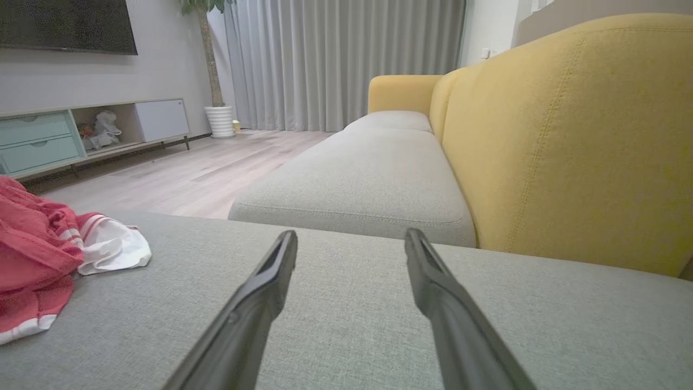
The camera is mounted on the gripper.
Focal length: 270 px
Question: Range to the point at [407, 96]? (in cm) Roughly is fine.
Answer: about 255 cm

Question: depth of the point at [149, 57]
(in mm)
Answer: about 2485 mm

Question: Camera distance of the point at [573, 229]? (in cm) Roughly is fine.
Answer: about 41 cm

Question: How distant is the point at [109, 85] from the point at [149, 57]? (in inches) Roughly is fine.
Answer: about 21 in

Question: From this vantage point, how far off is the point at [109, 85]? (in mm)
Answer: about 2168 mm

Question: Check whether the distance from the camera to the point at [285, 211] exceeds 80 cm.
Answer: no

